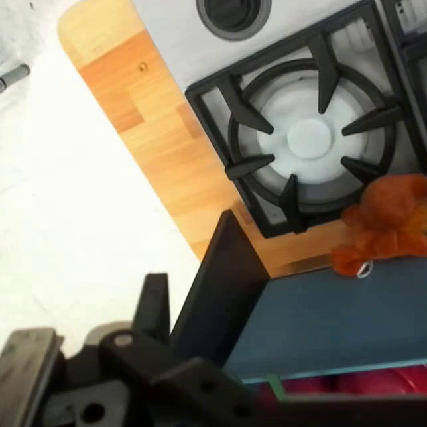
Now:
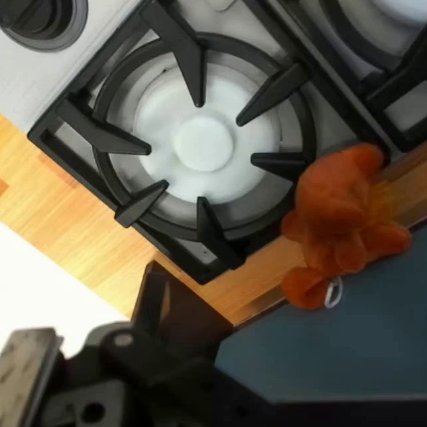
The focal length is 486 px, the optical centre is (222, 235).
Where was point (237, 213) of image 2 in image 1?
[313, 194]
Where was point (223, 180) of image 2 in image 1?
[313, 167]
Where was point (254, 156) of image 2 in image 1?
[344, 158]
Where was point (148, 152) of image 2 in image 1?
[270, 131]
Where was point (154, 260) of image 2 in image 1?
[230, 210]
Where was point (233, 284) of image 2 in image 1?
[286, 245]
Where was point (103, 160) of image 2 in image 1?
[233, 126]
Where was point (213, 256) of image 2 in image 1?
[282, 220]
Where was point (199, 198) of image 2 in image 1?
[292, 175]
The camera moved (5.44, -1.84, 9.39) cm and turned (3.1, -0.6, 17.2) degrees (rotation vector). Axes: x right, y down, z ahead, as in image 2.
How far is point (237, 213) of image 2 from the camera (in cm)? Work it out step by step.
In image 1: (313, 194)
Lens distortion: small
Without the rotation = (313, 194) rotated by (-3.1, 0.6, -17.2) degrees = (306, 194)
Shift in x = 306 - 237 = 69 px
Pixels from centre = 306 - 222 = 84 px
Depth = (focal length * move right - pixels from centre * move ahead) / shift = (486 * 5.44 - 84 * 9.39) / 69 = (2643.84 - 788.76) / 69 = 1855.08 / 69 = 26.9 cm
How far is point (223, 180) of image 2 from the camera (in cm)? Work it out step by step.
In image 1: (313, 167)
Lens distortion: small
Without the rotation = (313, 167) rotated by (-3.1, 0.6, -17.2) degrees = (297, 169)
Shift in x = 297 - 223 = 74 px
Pixels from centre = 297 - 222 = 75 px
Depth = (focal length * move right - pixels from centre * move ahead) / shift = (486 * 5.44 - 75 * 9.39) / 74 = (2643.84 - 704.25) / 74 = 1939.59 / 74 = 26.2 cm
